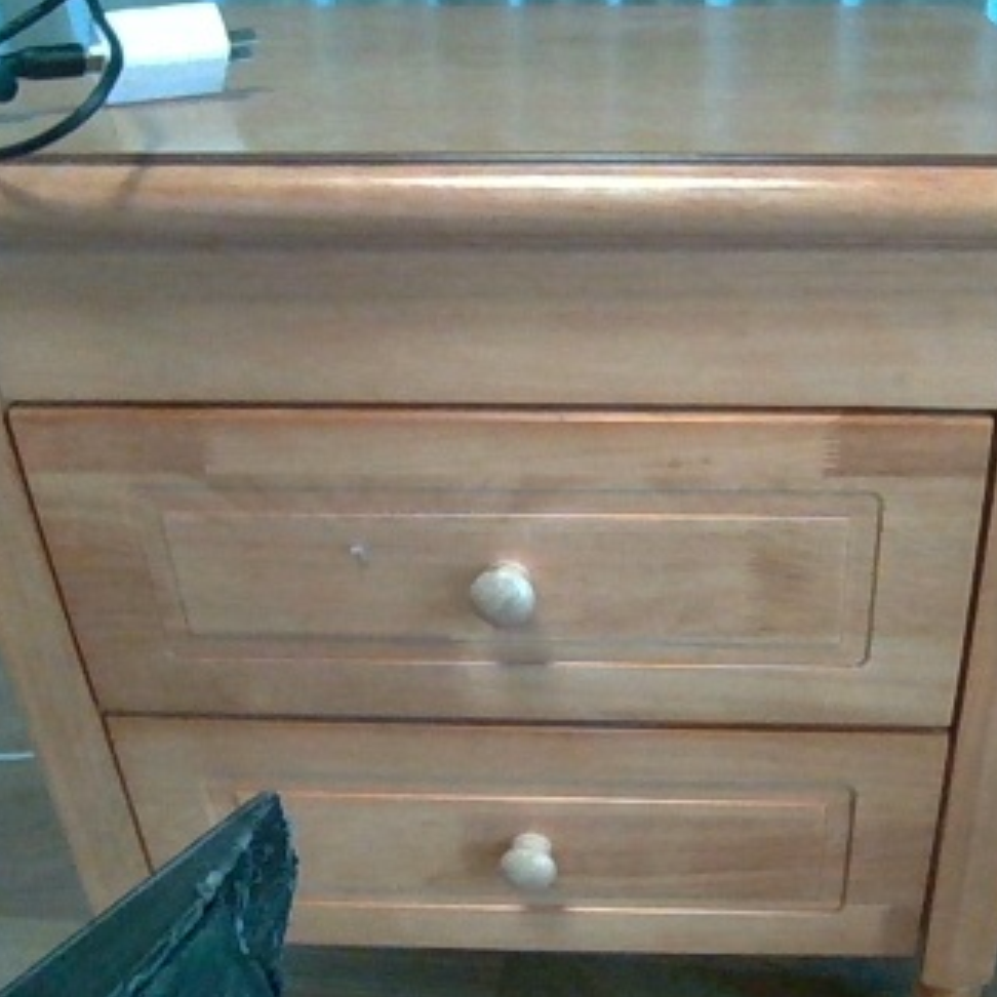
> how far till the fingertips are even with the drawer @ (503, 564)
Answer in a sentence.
Along where the gripper points, the separation between its tips and the drawer @ (503, 564) is 340 millimetres.
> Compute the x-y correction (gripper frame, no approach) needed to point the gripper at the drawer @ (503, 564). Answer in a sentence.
To line the gripper up with the drawer @ (503, 564) in its own frame, it should move 75 millimetres left and 179 millimetres down.
